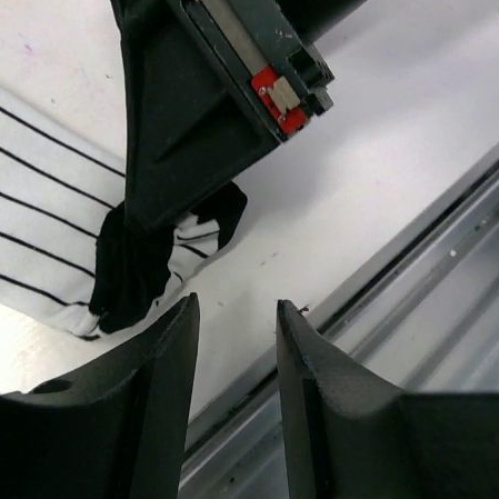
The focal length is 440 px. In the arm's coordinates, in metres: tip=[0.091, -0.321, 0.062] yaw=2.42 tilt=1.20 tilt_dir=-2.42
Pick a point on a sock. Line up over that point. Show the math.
Sock: at (12, 200)
Spot straight below the gripper: (204, 328)
Gap right in the image ≈ -0.089 m
Gap up in the image ≈ 0.051 m
Image right, in the arm's axes = (cos(yaw), sin(yaw)) = (cos(2.42), sin(2.42)) = (-0.751, 0.661)
Image up, in the arm's axes = (-sin(yaw), cos(yaw)) = (-0.661, -0.751)
Move = gap right × image right + gap up × image up = -0.089 × (-0.751, 0.661) + 0.051 × (-0.661, -0.751) = (0.033, -0.097) m
Target = tip + move = (0.091, -0.321) + (0.033, -0.097) = (0.124, -0.418) m
Distance to move = √(0.033² + (-0.097)²) = 0.102 m
Lined up to begin with (within 0.02 m)? 0.102 ≥ 0.02, so no
